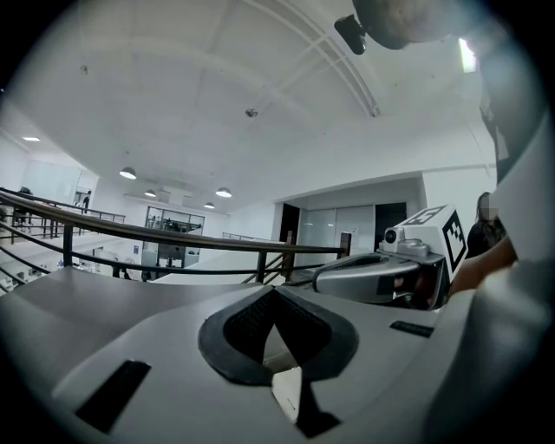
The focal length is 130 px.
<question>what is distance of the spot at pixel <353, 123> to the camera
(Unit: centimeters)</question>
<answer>about 204.6 centimeters</answer>
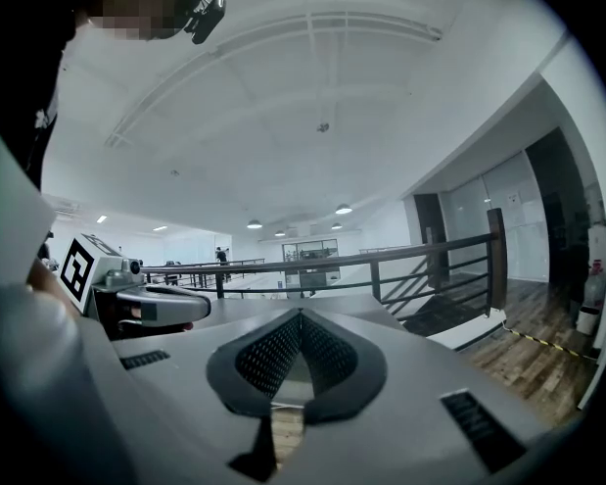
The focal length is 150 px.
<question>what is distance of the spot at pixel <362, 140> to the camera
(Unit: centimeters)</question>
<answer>about 303.4 centimeters</answer>
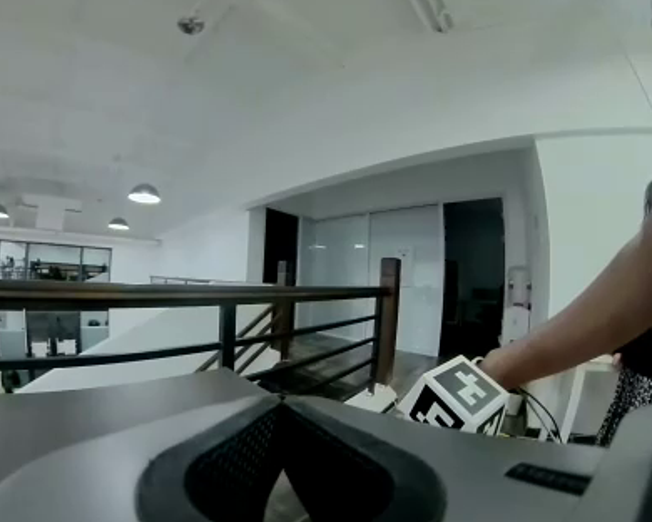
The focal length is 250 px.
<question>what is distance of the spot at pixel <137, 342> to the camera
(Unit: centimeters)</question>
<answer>about 174.2 centimeters</answer>
